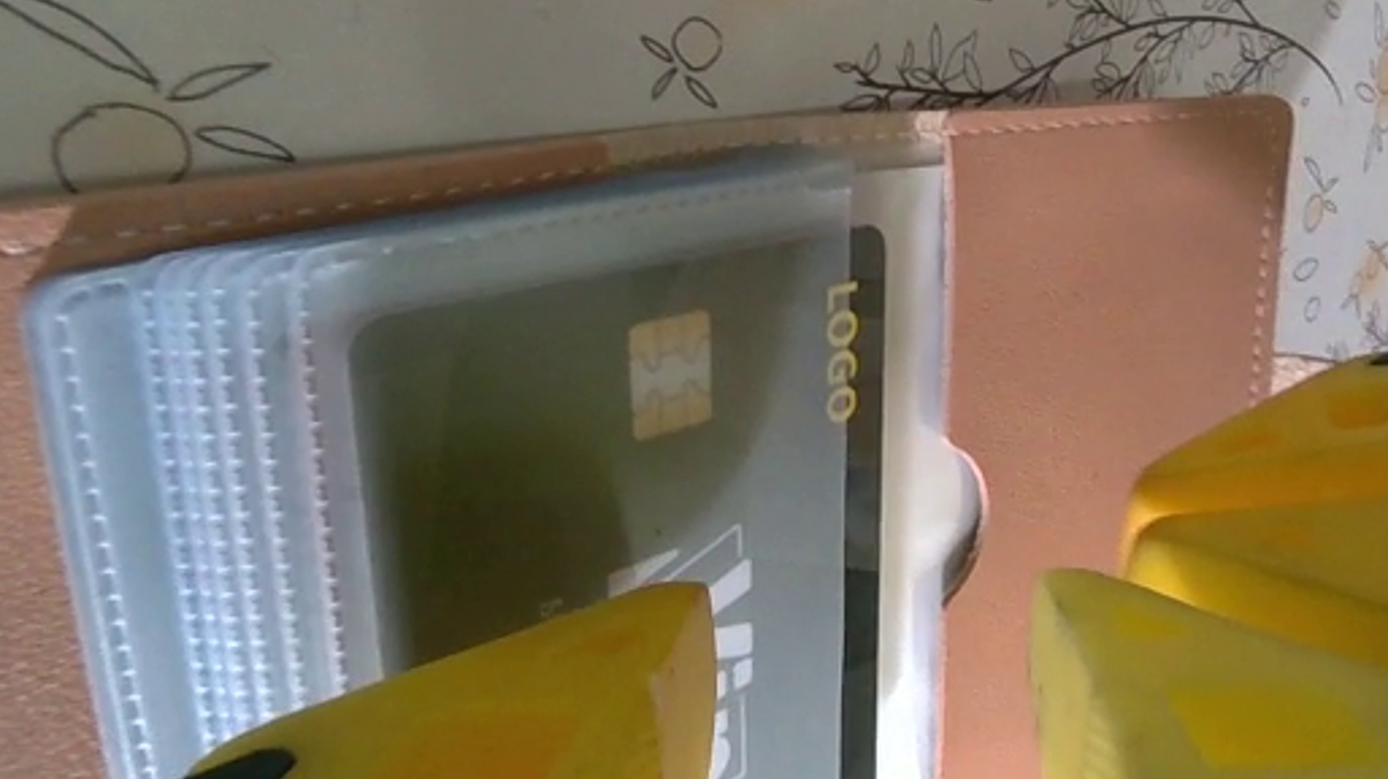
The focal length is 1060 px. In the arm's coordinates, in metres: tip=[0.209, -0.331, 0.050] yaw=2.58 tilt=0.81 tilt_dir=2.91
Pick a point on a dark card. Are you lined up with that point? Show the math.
Dark card: at (615, 404)
Where the gripper would land if lowered straight down: (748, 558)
Offset right in the picture ≈ -0.014 m
Offset up in the picture ≈ 0.021 m
Picture right, in the arm's axes = (cos(yaw), sin(yaw)) = (cos(2.58), sin(2.58)) = (-0.846, 0.533)
Picture up, in the arm's axes = (-sin(yaw), cos(yaw)) = (-0.533, -0.846)
Move = offset right × picture right + offset up × picture up = -0.014 × (-0.846, 0.533) + 0.021 × (-0.533, -0.846) = (0.001, -0.025) m
Goal = tip + move = (0.209, -0.331) + (0.001, -0.025) = (0.210, -0.356) m
Distance to move = √(0.001² + (-0.025)²) = 0.025 m
Lined up (within 0.02 m)? 0.025 ≥ 0.02, so no
